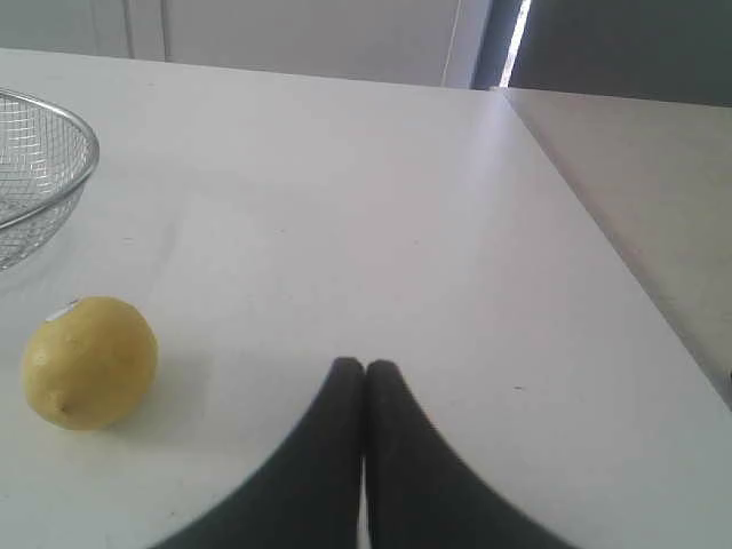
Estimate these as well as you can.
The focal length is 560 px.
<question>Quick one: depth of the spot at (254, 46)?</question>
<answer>0.846 metres</answer>
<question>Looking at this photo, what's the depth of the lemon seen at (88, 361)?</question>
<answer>0.253 metres</answer>
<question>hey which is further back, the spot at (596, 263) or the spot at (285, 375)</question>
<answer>the spot at (596, 263)</answer>
